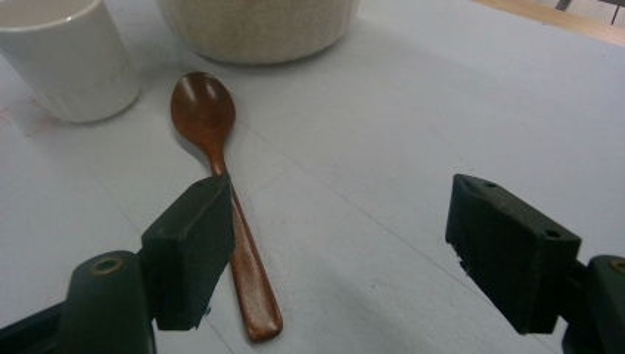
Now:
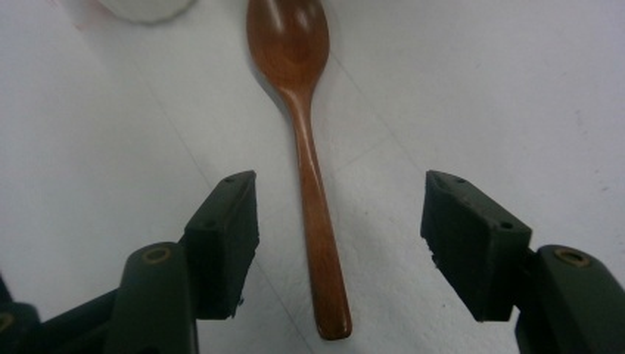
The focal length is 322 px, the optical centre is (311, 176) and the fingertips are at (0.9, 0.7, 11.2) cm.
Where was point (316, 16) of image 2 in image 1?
[223, 91]
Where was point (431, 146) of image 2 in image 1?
[330, 165]
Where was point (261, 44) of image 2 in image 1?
[183, 122]
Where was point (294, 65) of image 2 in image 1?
[209, 131]
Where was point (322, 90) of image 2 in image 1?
[234, 143]
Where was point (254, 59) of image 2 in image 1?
[177, 130]
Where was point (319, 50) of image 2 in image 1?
[227, 114]
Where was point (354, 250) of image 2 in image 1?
[277, 254]
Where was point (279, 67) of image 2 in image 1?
[197, 133]
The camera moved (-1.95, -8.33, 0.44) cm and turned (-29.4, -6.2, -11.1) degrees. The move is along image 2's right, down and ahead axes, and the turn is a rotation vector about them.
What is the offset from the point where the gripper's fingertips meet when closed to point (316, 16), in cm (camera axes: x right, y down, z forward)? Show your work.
In image 1: (223, 91)
Lens distortion: small
Without the rotation = (223, 91) rotated by (29.4, 6.2, 11.1) degrees = (279, -150)
Shift in y = -150 - 16 = -166 px
Pixels from centre = -150 - 176 = -326 px
Depth = (focal length × move down - pixels from centre × move ahead) / shift = (322 × (-8.33) - (-326) × 0.44) / (-166) = (-2682.26 - (-143.44)) / (-166) = -2538.82 / (-166) = 15.3 cm
Right of the camera = (x - centre x) × depth / focal length = (316 - 311) × 15.3 / 322 = 0.2 cm
Down from the camera = (y - centre y) × depth / focal length = (16 - 176) × 15.3 / 322 = -7.6 cm
Offset = (right, down, depth) - fingertips = (0.2, -7.6, 15.3) - (0.9, 0.7, 11.2) = (-0.7, -8.3, 4.1) cm
If I closed now, would that point be between the fingertips? no
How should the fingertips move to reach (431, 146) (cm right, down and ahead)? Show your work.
In image 1: (330, 165)
Lens distortion: small
Without the rotation = (330, 165) rotated by (29.4, 6.2, 11.1) degrees = (392, -12)
Shift in y = -12 - 146 = -158 px
Pixels from centre = -12 - 176 = -188 px
Depth = (focal length × move down - pixels from centre × move ahead) / shift = (322 × (-8.33) - (-188) × 0.44) / (-158) = (-2682.26 - (-82.72)) / (-158) = -2599.54 / (-158) = 16.5 cm
Right of the camera = (x - centre x) × depth / focal length = (431 - 311) × 16.5 / 322 = 6.1 cm
Down from the camera = (y - centre y) × depth / focal length = (146 - 176) × 16.5 / 322 = -1.5 cm
Offset = (right, down, depth) - fingertips = (6.1, -1.5, 16.5) - (0.9, 0.7, 11.2) = (5.2, -2.2, 5.3) cm
If I closed now, would that point be between the fingertips? no
